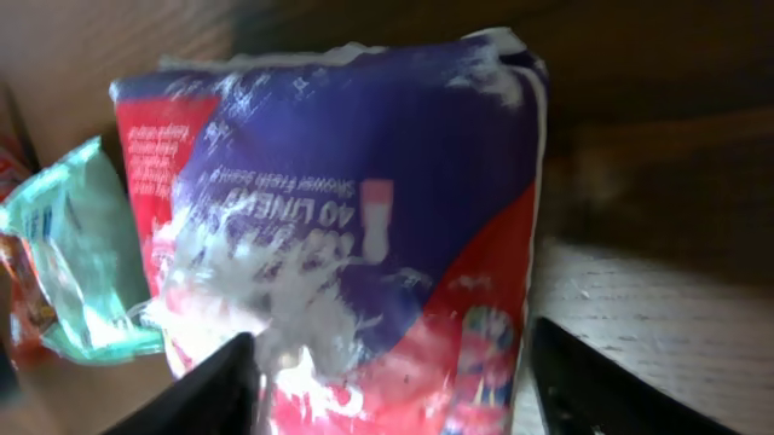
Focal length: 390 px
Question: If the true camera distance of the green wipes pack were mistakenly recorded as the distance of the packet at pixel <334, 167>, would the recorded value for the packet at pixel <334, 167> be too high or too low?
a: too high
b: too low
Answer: a: too high

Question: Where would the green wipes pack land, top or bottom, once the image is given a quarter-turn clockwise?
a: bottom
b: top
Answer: b: top

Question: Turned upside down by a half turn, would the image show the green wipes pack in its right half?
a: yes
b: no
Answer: a: yes

